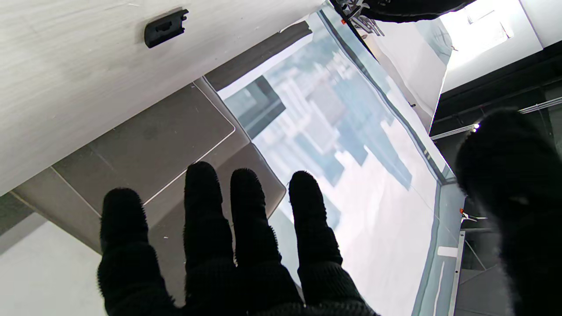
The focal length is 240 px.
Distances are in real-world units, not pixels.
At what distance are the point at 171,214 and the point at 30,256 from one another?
0.204 meters

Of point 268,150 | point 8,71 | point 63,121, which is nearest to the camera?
point 8,71

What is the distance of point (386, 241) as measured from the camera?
2.608 feet

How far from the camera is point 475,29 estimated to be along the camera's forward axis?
10.750ft

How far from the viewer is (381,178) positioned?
2.864 feet

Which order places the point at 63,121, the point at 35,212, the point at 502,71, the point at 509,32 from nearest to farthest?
the point at 63,121, the point at 35,212, the point at 509,32, the point at 502,71

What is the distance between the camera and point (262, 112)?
0.674 metres

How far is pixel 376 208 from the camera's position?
2.668 feet

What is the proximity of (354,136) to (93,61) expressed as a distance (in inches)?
30.18

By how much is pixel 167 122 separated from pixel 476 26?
439.3 centimetres

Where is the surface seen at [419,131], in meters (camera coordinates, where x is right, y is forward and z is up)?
(0.668, 1.134, 0.132)

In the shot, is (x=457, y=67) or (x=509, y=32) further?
(x=457, y=67)

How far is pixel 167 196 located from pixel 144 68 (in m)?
0.246

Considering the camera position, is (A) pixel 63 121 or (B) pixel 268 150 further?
(B) pixel 268 150

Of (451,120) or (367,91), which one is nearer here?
(367,91)

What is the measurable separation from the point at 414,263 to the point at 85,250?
0.942m

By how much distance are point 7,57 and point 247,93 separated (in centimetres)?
51.5

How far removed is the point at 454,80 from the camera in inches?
154.45

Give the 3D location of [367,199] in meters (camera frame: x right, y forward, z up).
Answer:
(0.299, 0.802, -0.136)

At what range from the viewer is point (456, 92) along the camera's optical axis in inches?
156.64

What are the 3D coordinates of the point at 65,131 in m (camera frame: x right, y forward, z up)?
(-0.292, 0.325, 0.039)

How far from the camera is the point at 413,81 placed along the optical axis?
1855 mm

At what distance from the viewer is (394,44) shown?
6.042 feet
